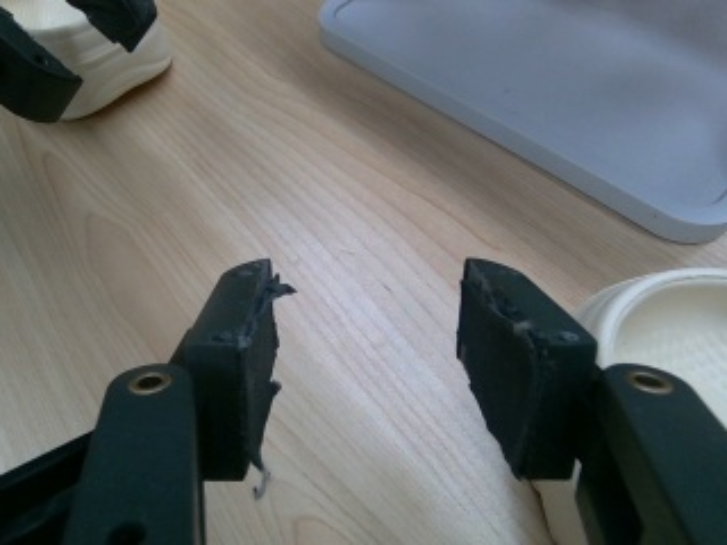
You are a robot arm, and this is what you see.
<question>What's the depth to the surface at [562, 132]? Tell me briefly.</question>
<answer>23.4 centimetres from the camera.</answer>
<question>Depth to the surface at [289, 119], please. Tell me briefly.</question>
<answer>About 26.2 centimetres from the camera.</answer>
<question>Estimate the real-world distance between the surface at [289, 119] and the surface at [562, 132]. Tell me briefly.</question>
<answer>Somewhere around 13.5 centimetres.</answer>
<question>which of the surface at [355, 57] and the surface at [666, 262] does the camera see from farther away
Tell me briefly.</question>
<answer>It's the surface at [355, 57].</answer>
